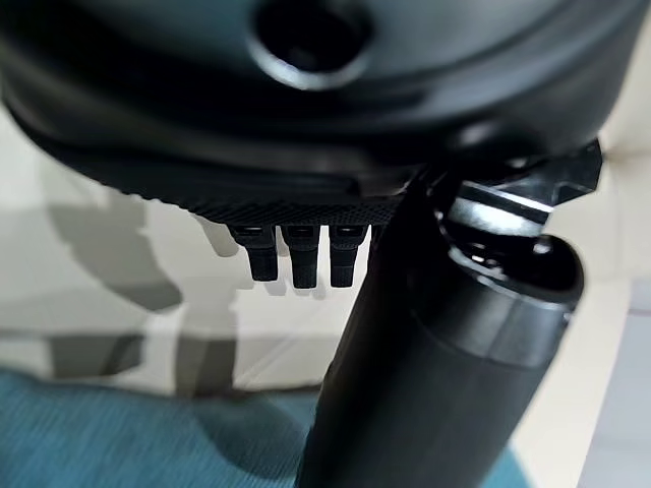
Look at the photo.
**Hey, which is nearer the camera, the point at column 24, row 282 or the point at column 126, row 312?**
The point at column 24, row 282

**From this vantage point, how far off is the point at column 136, row 286?**
About 17.9 cm

**Let me check the distance from the point at column 585, row 187 to the point at column 126, row 312.**
About 21.4 cm

**Which of the point at column 158, row 221 and the point at column 296, row 206 is the camera farther from?**
The point at column 158, row 221

**Compute the depth of the point at column 156, row 197 in camera coordinates.**
About 6.7 cm

